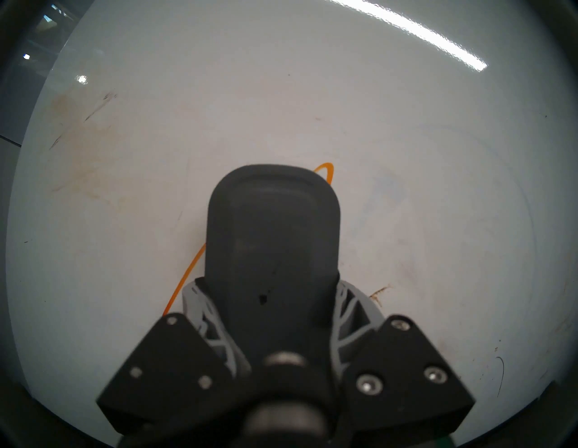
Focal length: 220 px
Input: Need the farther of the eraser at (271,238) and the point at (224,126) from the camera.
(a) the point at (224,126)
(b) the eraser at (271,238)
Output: a
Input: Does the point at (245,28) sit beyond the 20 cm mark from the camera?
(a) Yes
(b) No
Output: b
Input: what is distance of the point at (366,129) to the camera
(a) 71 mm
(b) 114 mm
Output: b
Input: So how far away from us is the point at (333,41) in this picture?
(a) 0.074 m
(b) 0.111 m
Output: b
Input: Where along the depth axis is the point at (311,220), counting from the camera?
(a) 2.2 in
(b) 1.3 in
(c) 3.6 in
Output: c
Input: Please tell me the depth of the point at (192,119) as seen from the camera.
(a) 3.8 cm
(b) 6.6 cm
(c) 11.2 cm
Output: c
